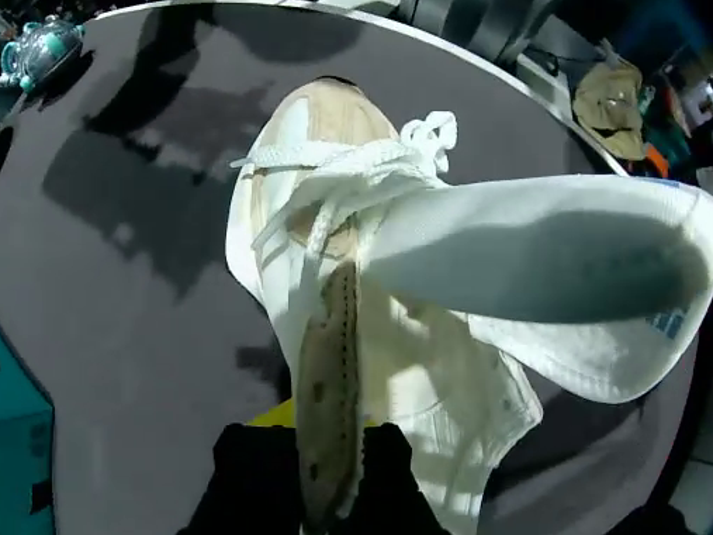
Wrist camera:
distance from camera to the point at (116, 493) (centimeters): 16.2
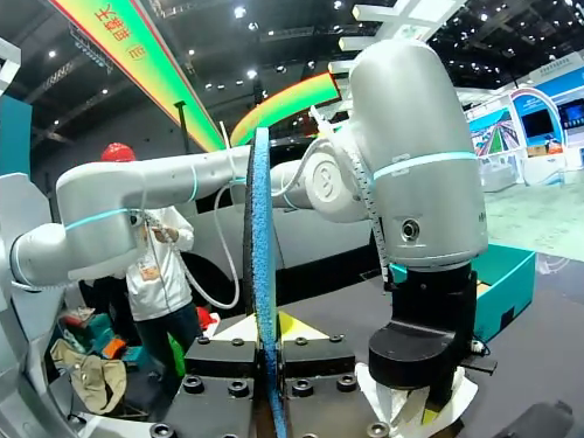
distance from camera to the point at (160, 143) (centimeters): 602.1
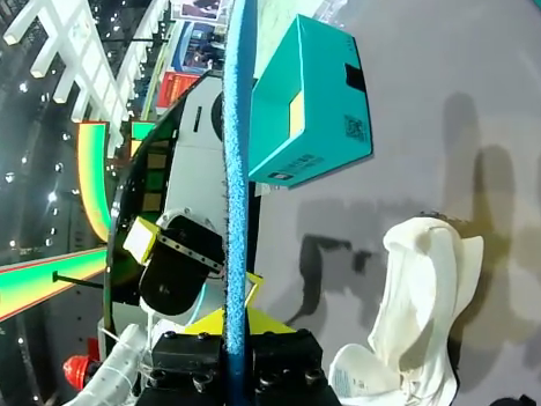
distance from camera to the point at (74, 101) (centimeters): 504.4
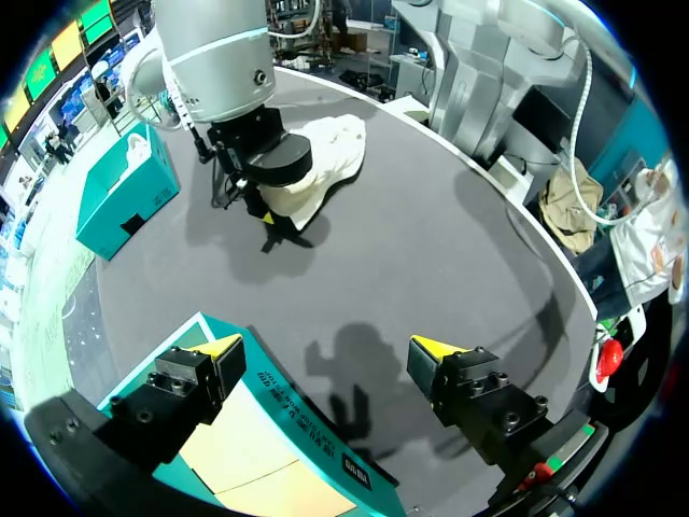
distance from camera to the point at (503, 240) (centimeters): 39.2
